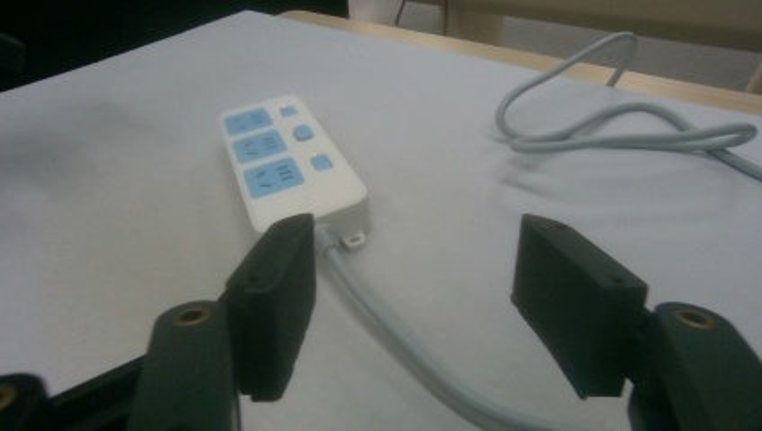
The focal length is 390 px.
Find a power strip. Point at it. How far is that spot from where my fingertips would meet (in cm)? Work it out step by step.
Where the fingertips would meet: pixel (411, 238), depth ≈ 11.2 cm
Power strip: pixel (297, 178), depth ≈ 24.9 cm
Ahead = object depth − fingertip depth = 24.9 − 11.2 = 13.7 cm
Right of the fingertips ≈ -6.2 cm
Down from the fingertips ≈ -3.0 cm
Distance = √(ahead² + right² + down²) = √(13.7² + (-6.2)² + (-3.0)²) = 15.3 cm
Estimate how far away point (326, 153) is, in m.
0.270
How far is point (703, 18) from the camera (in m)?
0.981
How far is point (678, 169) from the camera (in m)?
0.281
